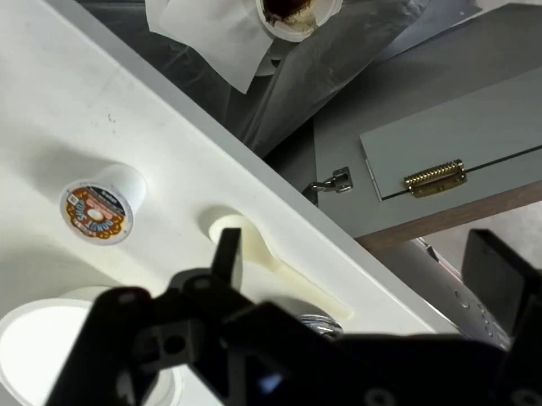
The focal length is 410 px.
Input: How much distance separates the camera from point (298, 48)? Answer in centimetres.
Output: 62.3
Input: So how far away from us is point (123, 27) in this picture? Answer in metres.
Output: 0.617
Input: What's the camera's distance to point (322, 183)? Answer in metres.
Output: 0.477
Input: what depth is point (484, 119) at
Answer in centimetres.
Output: 44.5
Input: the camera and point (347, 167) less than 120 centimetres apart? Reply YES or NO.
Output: YES
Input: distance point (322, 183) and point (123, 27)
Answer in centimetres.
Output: 39.0
